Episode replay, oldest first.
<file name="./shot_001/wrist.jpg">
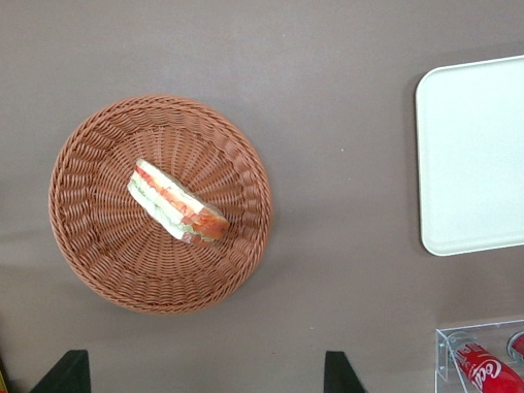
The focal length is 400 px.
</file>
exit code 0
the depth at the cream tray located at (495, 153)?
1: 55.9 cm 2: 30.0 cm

1

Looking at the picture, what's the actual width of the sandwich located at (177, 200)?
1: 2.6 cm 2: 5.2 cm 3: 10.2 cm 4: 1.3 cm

2

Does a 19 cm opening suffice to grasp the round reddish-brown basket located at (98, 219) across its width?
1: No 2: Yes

1

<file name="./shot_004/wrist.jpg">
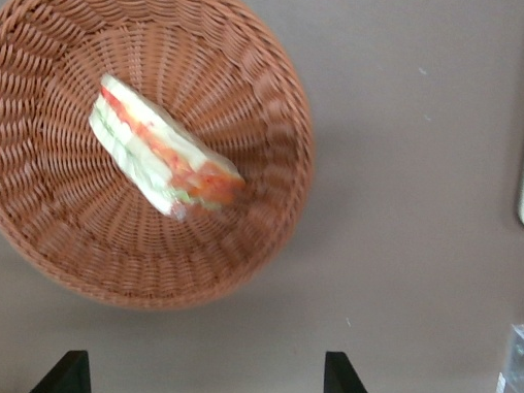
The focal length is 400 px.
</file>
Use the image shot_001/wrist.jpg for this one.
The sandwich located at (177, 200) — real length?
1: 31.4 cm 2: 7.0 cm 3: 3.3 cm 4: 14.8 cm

4

